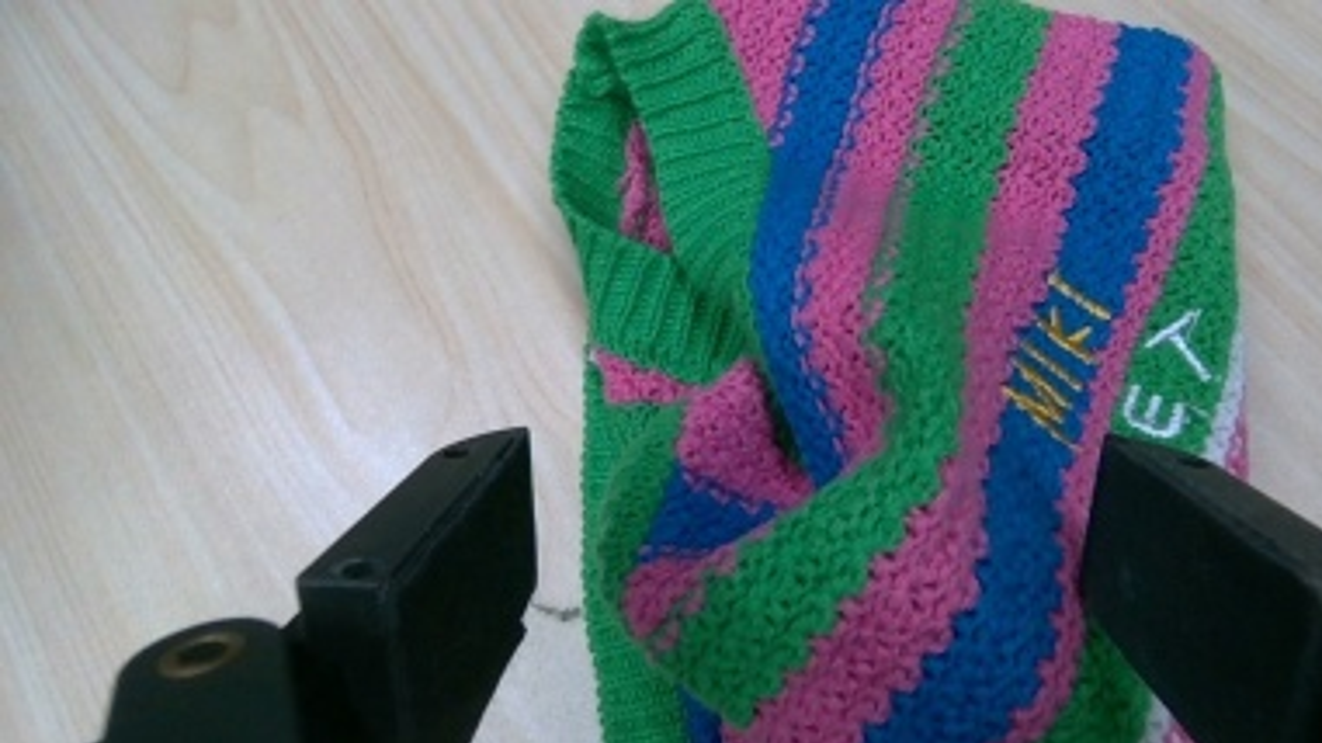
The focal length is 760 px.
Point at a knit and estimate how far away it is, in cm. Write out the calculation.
Location: (890, 192)
Edge pixels: (584, 414), (1240, 414)
Apparent size = 1240 - 584 = 656 px
Actual size ≈ 11.9 cm
Depth = focal length × actual size / apparent size = 760 × 11.9 / 656 = 13.8 cm
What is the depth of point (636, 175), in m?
0.16
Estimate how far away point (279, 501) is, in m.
0.17
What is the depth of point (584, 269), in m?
0.15
